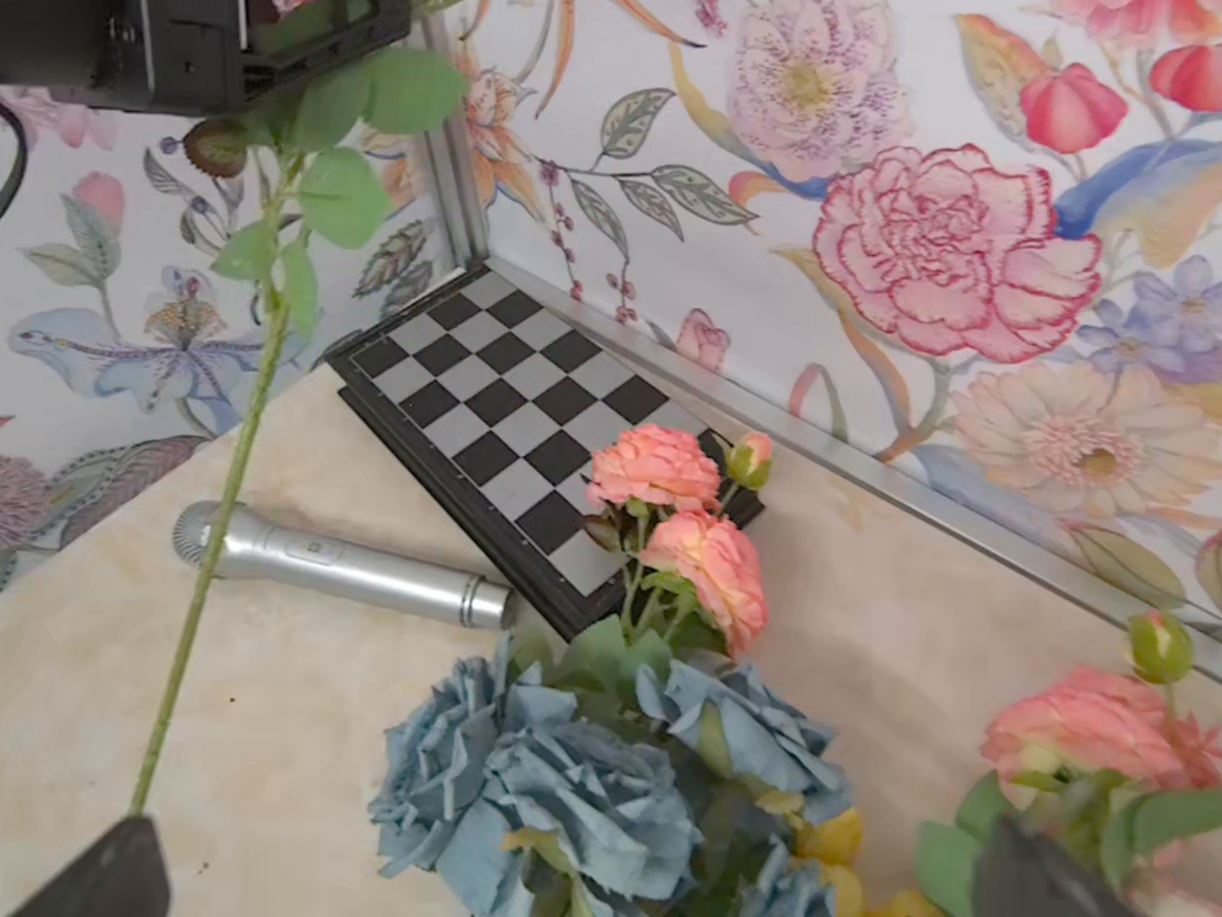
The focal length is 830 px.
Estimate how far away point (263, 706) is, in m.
0.50
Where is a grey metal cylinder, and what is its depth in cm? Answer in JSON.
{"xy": [270, 551], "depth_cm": 53.2}
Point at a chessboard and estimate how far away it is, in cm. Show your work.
Pixel: (476, 382)
Opposite edges: (445, 507), (604, 348)
Size in the image = sqrt((604 - 445)^2 + (507 - 348)^2) = 225 px
Real size ≈ 16.7 cm
Depth = focal length * real size / size in the image = 830 * 16.7 / 225 = 61.6 cm
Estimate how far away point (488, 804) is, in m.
0.34
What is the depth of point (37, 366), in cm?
58.9
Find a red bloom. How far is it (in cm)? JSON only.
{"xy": [1076, 110], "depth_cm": 38.5}
